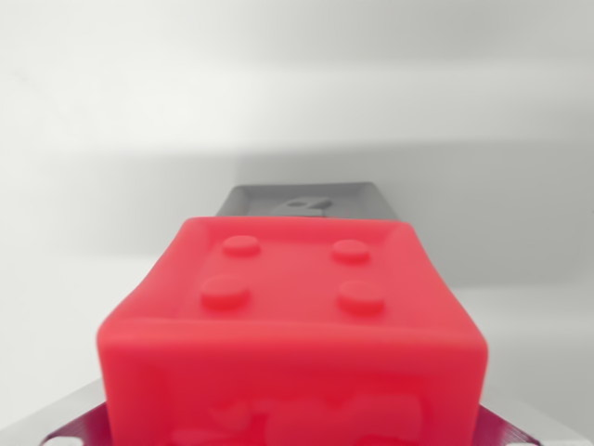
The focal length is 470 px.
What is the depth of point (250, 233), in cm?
10.0
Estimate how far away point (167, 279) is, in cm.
8.0
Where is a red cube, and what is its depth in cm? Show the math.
Location: (273, 330)
Opposite edges: (99, 331), (478, 331)
Span in the image = 478 - 99 = 379 px
True span ≈ 5.5 cm
Distance = focal length × true span / span in the image = 470 × 5.5 / 379 = 6.8 cm
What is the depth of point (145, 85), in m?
0.170
